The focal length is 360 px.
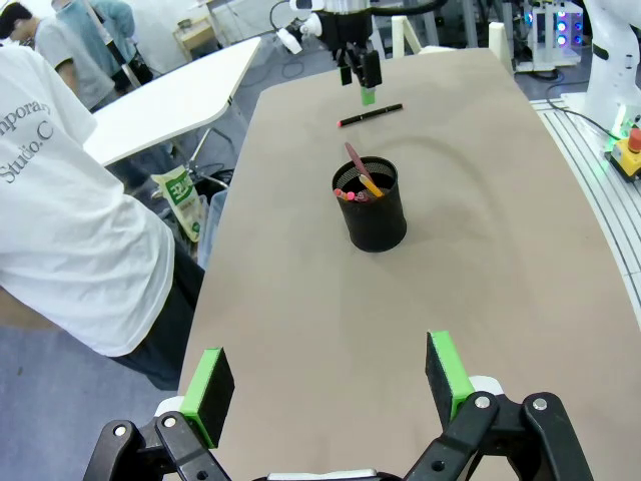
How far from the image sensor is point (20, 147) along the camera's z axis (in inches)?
15.97

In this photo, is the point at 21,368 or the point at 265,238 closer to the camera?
the point at 265,238

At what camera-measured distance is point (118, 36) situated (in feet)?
6.431

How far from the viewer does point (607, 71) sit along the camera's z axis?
1.730 ft

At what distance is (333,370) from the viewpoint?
410 millimetres

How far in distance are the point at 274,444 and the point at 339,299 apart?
7.85 inches

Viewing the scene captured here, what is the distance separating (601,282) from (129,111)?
153.4cm

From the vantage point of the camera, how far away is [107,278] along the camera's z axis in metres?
0.576

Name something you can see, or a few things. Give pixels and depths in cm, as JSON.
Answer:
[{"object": "holder", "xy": [372, 203], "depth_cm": 41.1}, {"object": "black pen", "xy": [370, 115], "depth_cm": 67.9}]

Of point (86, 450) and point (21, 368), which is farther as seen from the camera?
point (21, 368)

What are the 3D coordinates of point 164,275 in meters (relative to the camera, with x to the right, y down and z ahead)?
(-0.325, 0.050, 0.692)

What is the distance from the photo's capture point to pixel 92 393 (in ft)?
5.302

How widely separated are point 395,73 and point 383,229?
50.5cm

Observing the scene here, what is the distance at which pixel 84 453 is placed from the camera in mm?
1405

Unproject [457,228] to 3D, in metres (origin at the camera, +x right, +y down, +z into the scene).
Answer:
(0.182, -0.029, 0.474)

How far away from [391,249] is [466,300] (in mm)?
126

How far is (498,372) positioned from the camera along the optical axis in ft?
1.146

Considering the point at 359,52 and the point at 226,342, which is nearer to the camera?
the point at 226,342
